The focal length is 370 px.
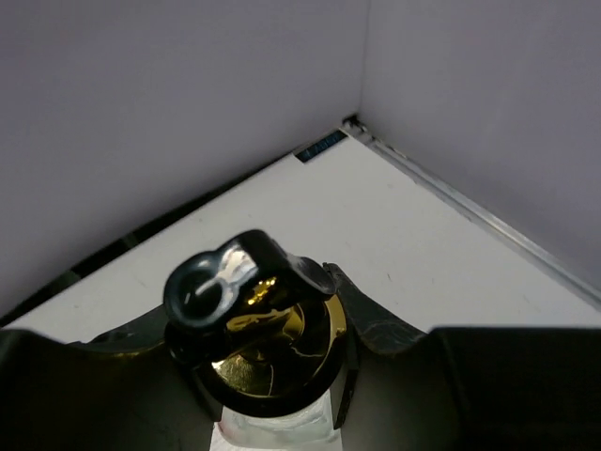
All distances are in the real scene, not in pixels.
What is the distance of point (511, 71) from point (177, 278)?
21.16 inches

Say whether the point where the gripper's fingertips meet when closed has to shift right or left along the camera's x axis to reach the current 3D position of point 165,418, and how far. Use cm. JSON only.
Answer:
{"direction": "left", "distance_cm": 1.8}

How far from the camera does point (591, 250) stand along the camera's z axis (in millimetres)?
513

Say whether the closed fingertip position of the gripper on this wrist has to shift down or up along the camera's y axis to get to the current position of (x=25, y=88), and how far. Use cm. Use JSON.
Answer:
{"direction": "up", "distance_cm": 16.6}

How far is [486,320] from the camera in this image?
0.47 metres

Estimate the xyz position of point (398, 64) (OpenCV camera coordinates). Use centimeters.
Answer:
(17.4, -27.3, 60.7)

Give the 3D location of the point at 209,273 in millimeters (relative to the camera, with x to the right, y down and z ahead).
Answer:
(-19, 10, 84)

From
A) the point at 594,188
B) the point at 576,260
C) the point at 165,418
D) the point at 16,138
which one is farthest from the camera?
the point at 576,260

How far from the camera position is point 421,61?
22.37 inches

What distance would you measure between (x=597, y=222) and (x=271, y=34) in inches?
20.26

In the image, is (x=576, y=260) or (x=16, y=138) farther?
(x=576, y=260)

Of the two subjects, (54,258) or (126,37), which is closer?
(126,37)

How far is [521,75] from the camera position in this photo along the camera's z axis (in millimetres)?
463

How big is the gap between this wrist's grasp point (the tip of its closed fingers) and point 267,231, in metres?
0.43

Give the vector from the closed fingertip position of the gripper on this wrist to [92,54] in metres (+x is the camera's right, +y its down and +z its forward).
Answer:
(-0.217, -0.211, 0.255)

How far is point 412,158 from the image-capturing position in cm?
69.3

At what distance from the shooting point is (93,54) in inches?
15.96

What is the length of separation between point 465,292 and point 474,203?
187 millimetres

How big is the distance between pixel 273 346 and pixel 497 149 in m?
0.57

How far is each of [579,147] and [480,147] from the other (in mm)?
136

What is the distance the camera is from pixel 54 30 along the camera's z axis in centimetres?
37.1

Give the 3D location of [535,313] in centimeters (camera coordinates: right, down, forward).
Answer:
(31.4, 10.9, 47.2)

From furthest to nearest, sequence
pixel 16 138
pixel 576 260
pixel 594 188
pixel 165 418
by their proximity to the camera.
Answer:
1. pixel 576 260
2. pixel 594 188
3. pixel 16 138
4. pixel 165 418

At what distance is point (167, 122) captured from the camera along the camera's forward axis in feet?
1.69

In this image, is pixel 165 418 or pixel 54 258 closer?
pixel 165 418

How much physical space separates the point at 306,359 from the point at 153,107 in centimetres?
47.8

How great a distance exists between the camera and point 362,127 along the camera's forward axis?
737 mm
